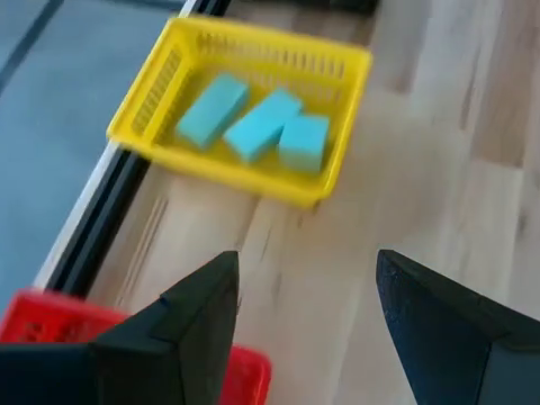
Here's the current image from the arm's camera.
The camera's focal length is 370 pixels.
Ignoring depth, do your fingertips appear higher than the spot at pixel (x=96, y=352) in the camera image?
yes
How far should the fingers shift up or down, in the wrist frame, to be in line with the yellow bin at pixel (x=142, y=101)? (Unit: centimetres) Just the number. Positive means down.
-3.7
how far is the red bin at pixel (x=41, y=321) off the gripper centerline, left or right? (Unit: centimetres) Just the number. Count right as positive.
-15.8
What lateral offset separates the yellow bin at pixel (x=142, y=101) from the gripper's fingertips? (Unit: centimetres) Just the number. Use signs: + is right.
-10.9
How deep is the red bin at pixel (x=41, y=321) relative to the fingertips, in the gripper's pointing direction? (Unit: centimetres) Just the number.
8.8
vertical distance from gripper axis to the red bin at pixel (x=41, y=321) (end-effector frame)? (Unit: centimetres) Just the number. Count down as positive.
+8.8
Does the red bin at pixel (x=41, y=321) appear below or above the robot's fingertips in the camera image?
below
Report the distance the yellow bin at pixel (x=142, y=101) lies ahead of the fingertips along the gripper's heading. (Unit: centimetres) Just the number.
17.2
